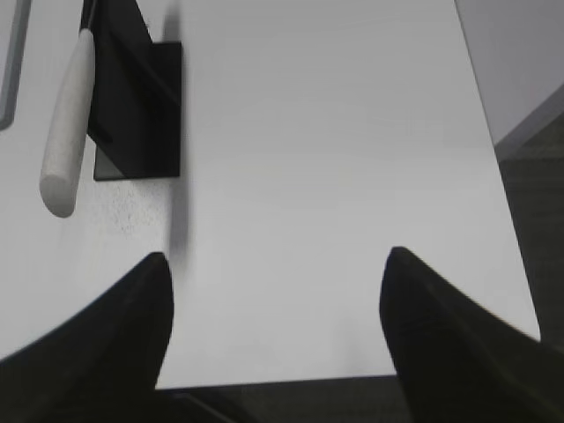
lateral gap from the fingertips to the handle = 12.3 cm to the left
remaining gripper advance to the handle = 15.8 cm
